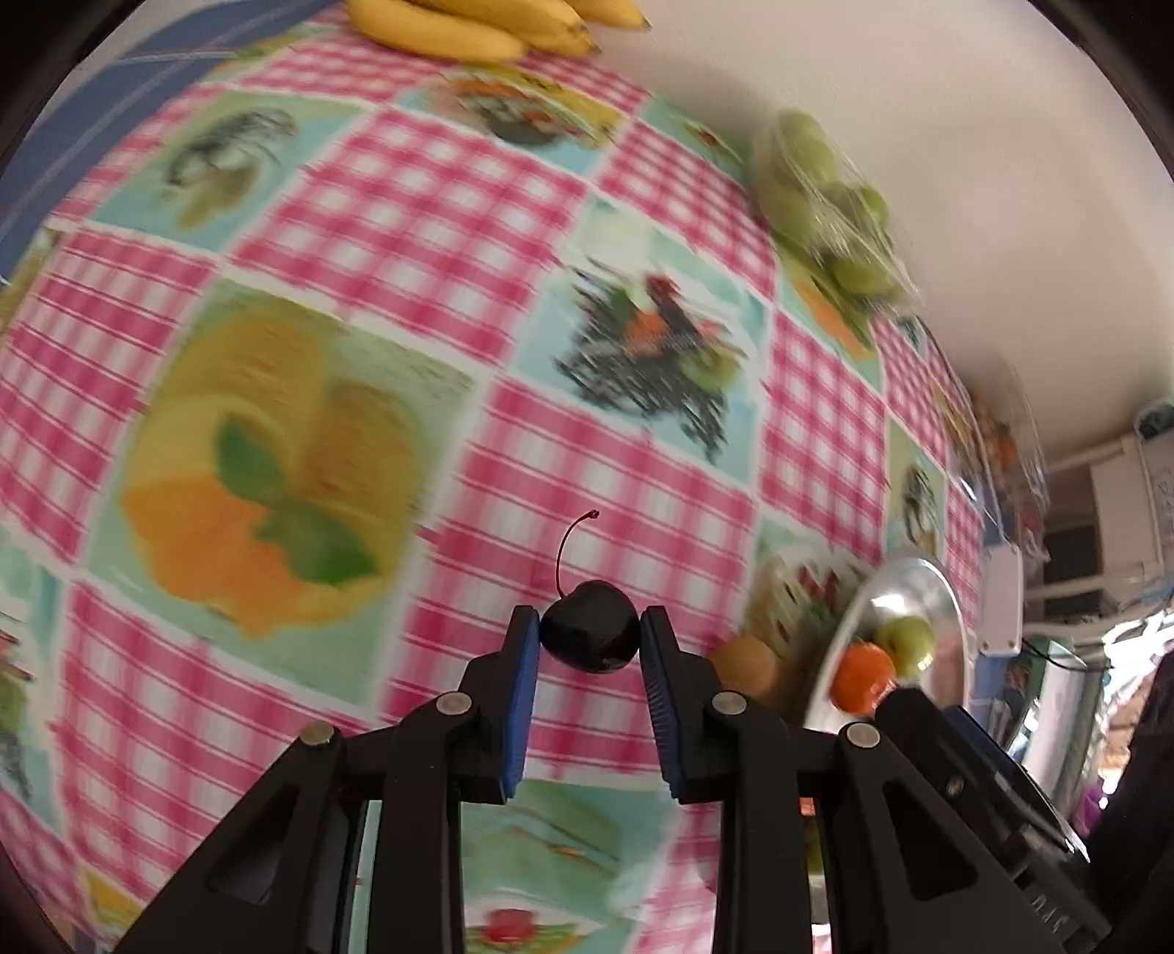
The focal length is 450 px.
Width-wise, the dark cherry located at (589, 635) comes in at 2.7 centimeters.
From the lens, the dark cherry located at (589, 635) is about 11.8 centimeters away.
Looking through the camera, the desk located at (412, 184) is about 15.1 centimeters away.
